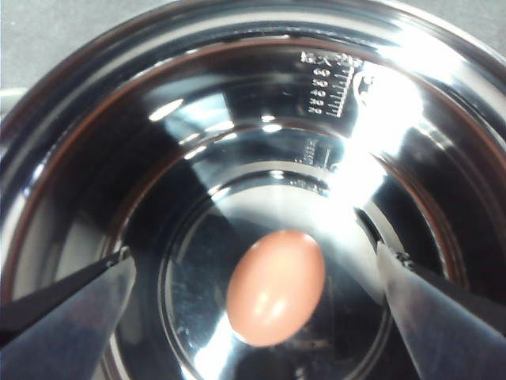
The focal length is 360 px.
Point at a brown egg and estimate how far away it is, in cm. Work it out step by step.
Pixel: (276, 286)
Edge pixels: (248, 344), (303, 233)
Size in the image = √((303 − 248)² + (344 − 233)²) = 124 px
True size ≈ 5.8 cm
Distance from the camera = focal length × true size ÷ size in the image = 360 × 5.8 ÷ 124 = 16.8 cm
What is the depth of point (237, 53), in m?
0.172
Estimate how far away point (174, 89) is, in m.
0.179
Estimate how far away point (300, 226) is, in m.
0.225
